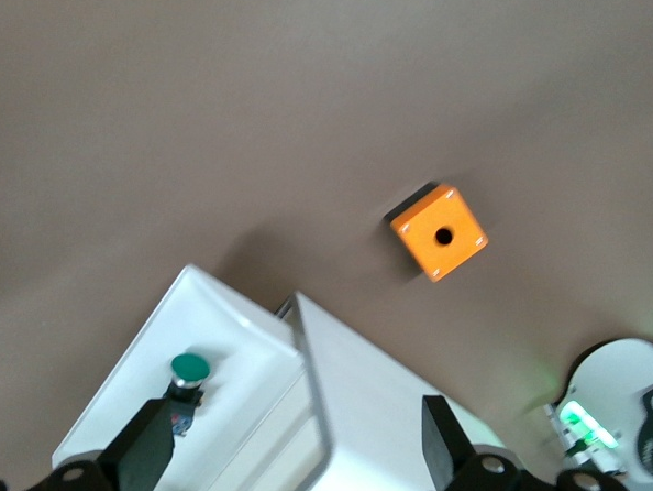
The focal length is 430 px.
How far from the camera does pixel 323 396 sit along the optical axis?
298 millimetres

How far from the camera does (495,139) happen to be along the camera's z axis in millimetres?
495

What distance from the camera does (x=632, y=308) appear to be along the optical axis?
587mm

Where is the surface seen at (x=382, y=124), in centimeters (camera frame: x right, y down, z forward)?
(6.2, -13.4, 47.4)

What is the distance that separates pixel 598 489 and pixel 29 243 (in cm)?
53.7

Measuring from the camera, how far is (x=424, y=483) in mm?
287

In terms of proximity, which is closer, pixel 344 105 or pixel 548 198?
pixel 344 105

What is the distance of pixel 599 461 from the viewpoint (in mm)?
583

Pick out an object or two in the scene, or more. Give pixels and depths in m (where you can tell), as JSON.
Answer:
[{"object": "drawer", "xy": [235, 326]}, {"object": "button", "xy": [188, 369], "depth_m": 0.408}]

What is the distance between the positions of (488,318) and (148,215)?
44.1 centimetres

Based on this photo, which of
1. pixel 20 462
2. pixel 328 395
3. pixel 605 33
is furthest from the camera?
pixel 20 462

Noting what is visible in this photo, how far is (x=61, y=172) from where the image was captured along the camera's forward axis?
445mm

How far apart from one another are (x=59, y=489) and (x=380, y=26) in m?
0.47

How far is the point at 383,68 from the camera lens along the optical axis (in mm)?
457

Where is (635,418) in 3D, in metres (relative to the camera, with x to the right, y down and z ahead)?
(0.374, 0.209, 0.508)

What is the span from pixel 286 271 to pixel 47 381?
0.32 meters

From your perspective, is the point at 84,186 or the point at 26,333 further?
the point at 26,333

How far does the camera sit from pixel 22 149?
1.425 feet
